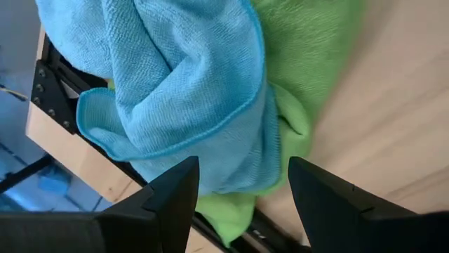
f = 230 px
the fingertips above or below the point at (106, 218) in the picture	Above.
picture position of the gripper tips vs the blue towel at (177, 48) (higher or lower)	Lower.
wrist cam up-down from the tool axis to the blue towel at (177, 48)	5cm up.
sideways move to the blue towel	4cm to the left.
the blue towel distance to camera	14cm.
